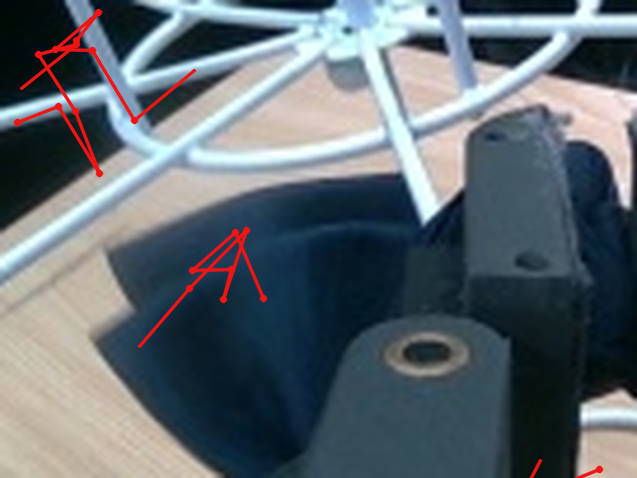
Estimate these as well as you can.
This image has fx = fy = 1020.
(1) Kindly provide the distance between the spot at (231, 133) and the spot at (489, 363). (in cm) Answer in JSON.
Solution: {"answer_cm": 55.7}
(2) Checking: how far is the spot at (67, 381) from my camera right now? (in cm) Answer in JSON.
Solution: {"answer_cm": 48.7}
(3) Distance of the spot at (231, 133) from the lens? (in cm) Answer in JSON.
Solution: {"answer_cm": 61.8}
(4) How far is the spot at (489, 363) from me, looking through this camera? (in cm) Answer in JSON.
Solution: {"answer_cm": 6.9}
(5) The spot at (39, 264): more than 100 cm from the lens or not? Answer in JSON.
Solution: {"answer": false}
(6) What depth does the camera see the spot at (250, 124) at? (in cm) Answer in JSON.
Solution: {"answer_cm": 62.1}
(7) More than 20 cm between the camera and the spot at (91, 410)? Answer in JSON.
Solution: {"answer": true}
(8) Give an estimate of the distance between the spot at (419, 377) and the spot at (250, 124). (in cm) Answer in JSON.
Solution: {"answer_cm": 55.9}
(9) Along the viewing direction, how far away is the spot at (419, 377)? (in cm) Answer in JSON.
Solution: {"answer_cm": 6.9}
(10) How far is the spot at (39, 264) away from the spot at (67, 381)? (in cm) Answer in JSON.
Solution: {"answer_cm": 10.6}
